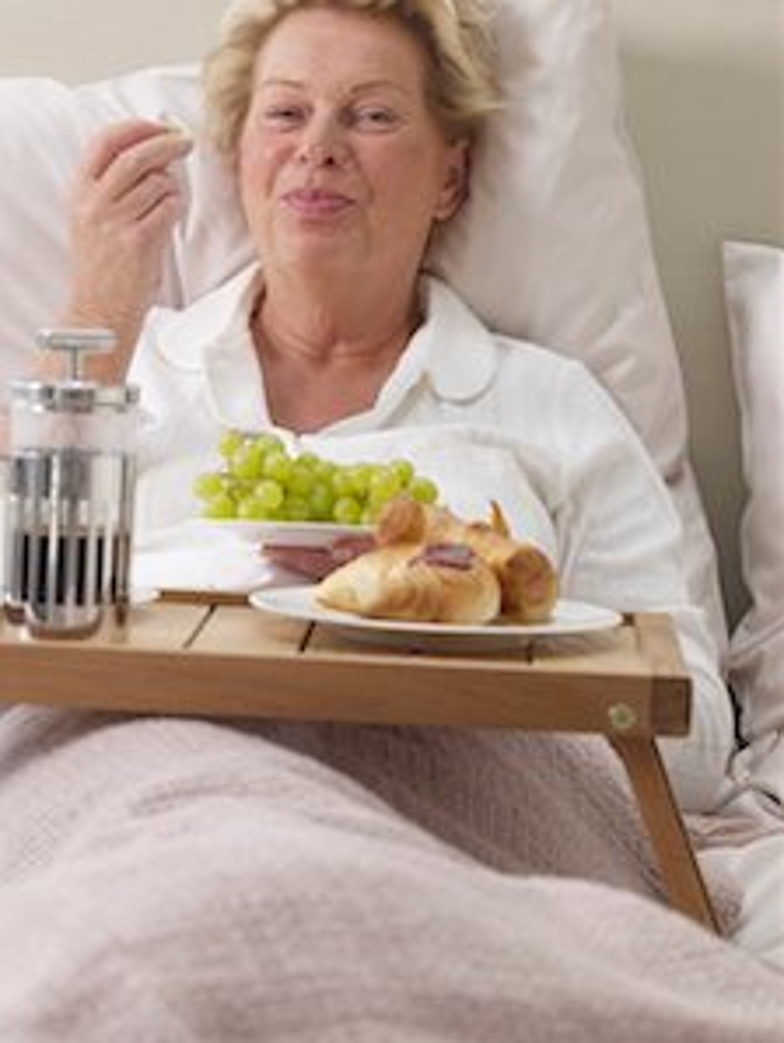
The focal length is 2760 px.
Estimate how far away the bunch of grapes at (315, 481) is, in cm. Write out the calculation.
Edges: (196, 482), (437, 492)
Physical size: about 17.0 cm
Size in the image = sqrt((437 - 196)^2 + (492 - 482)^2) = 241 px
Depth = focal length * physical size / size in the image = 2760 * 17.0 / 241 = 194.7 cm
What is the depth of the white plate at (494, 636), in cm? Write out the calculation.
Edges: (250, 605), (619, 629)
Physical size: about 22.7 cm
Size in the image = sqrt((619 - 250)^2 + (629 - 605)^2) = 370 px
Depth = focal length * physical size / size in the image = 2760 * 22.7 / 370 = 169.3 cm
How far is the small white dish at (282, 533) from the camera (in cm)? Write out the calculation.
Edges: (192, 526), (370, 533)
Physical size: about 12.3 cm
Size in the image = sqrt((370 - 192)^2 + (533 - 526)^2) = 178 px
Depth = focal length * physical size / size in the image = 2760 * 12.3 / 178 = 190.7 cm
